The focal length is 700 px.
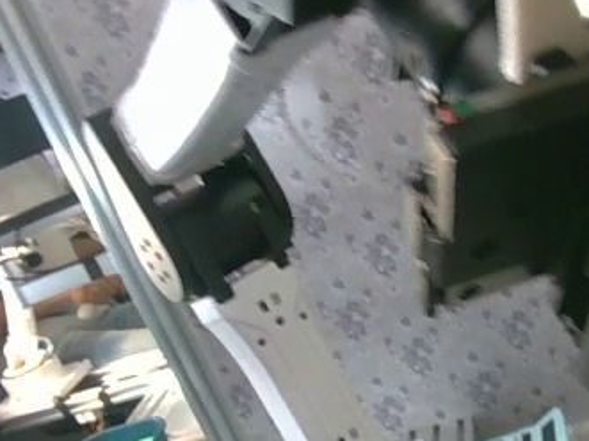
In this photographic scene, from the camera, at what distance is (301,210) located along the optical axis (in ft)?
2.495

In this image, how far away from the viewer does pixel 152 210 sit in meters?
0.426

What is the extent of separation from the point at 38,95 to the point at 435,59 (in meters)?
0.642

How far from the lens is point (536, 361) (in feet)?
2.466

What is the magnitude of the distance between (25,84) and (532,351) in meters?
0.607

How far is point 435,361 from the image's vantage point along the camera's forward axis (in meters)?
0.777

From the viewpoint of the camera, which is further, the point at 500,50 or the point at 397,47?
the point at 397,47

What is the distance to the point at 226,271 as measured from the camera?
0.448 metres

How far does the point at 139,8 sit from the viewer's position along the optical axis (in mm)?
734

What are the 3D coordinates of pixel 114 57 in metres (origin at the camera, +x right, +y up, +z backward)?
(-0.182, 0.164, -0.754)

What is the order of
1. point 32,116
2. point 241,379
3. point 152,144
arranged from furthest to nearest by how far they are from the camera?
point 32,116 > point 241,379 > point 152,144

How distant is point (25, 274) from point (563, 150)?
2.932 ft

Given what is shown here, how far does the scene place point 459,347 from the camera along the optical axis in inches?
30.14

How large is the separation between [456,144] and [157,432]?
2.894 feet

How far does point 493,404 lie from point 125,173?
21.30 inches

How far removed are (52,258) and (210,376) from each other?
0.906ft

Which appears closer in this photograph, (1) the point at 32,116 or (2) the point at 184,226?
(2) the point at 184,226

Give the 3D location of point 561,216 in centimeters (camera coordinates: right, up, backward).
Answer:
(5.5, 0.1, -14.1)

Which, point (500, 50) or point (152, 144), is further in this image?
point (152, 144)

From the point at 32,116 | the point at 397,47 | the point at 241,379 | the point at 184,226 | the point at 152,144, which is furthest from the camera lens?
the point at 32,116

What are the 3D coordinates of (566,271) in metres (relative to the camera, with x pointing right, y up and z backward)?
(0.062, -0.011, -0.154)

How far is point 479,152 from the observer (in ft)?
0.398

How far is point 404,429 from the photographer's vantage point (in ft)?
2.665
